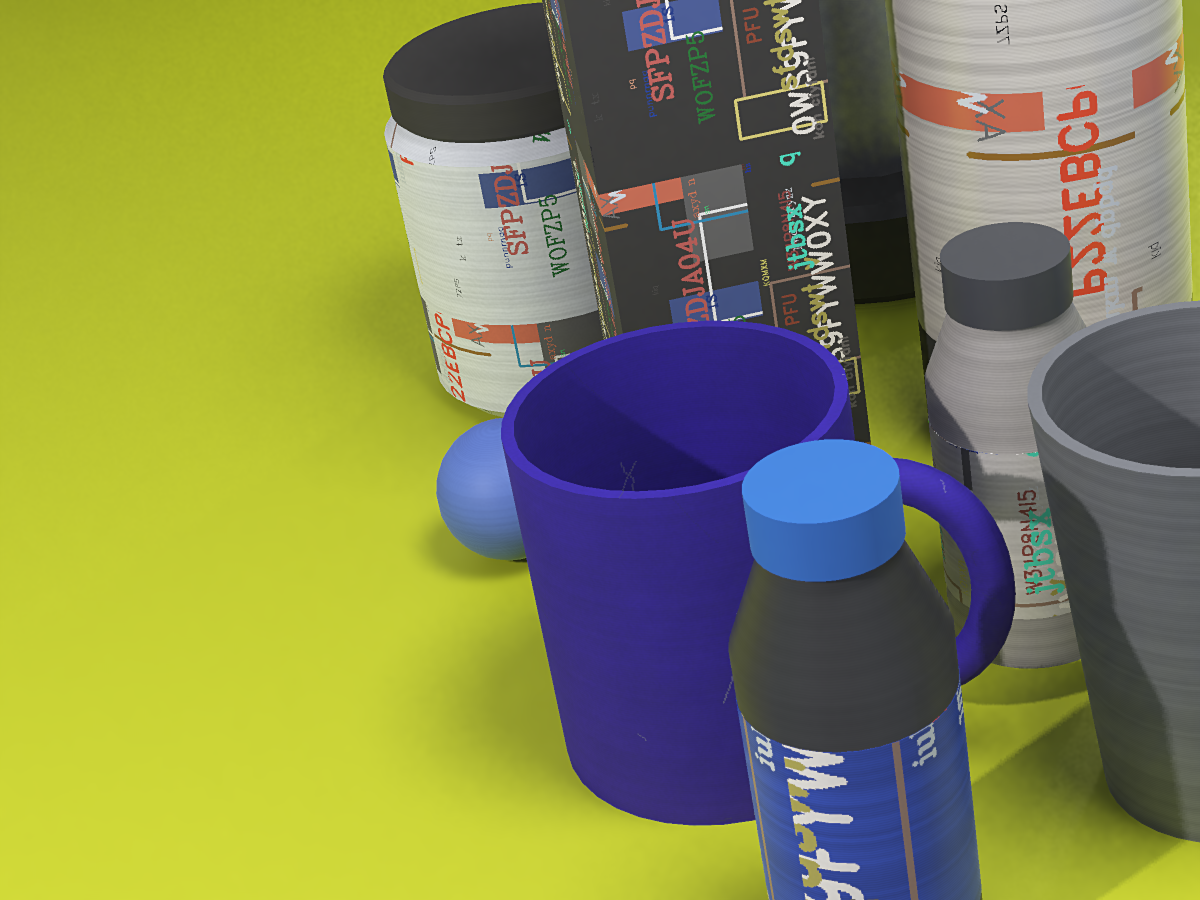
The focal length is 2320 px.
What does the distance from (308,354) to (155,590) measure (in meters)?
0.140

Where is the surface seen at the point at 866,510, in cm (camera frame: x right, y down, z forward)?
(4.9, 1.1, 42.9)

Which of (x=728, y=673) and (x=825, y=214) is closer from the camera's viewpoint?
(x=728, y=673)

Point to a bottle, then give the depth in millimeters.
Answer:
[849,688], 439 millimeters

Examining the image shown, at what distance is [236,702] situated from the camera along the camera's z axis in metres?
0.616

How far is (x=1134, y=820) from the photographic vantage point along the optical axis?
1.705 feet

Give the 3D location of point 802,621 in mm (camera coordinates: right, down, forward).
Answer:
(38, 32, 439)

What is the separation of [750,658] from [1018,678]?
144 millimetres

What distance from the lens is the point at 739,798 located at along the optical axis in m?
0.537

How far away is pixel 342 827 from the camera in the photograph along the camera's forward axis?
56.3 cm

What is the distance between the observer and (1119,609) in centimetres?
48.1

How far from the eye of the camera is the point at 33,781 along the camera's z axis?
600 mm

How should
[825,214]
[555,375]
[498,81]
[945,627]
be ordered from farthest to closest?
[498,81], [825,214], [555,375], [945,627]

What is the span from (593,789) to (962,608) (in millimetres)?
103

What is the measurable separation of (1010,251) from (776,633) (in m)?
0.140

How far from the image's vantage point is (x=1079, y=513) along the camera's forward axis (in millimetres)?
475

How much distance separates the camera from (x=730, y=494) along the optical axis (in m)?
0.497

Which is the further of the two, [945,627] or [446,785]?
[446,785]
